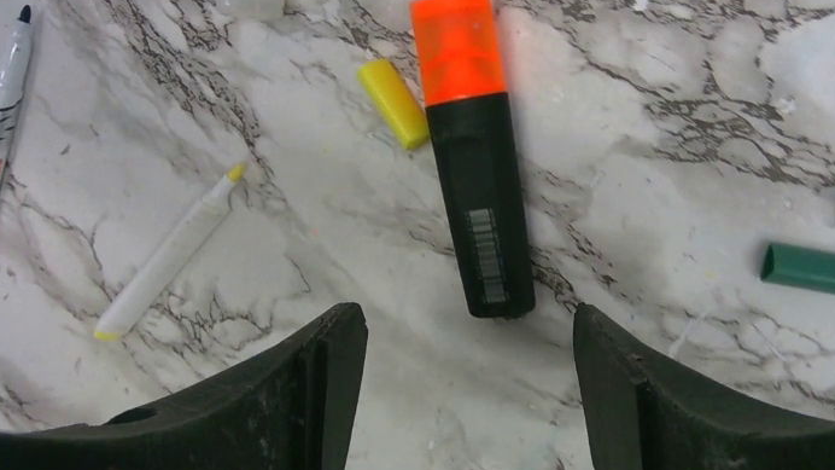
> In the camera image, is it false that the yellow cap near [395, 103] isn't on the green cap near [821, 270]'s left?
Yes.
> Would sliding the green cap near [821, 270] a little leftward in the image bring it nearer to the yellow cap near [395, 103]?
Yes.
